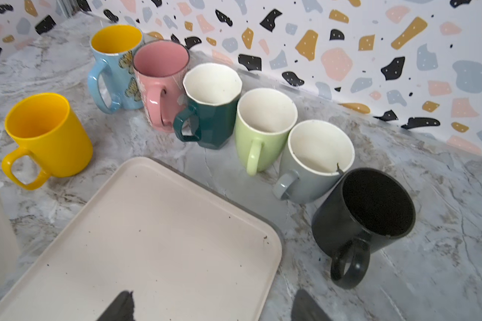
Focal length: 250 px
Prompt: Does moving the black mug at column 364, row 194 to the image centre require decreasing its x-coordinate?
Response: yes

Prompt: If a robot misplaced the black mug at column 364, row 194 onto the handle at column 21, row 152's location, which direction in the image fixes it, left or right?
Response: right

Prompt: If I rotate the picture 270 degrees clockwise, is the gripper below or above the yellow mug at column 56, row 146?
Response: above

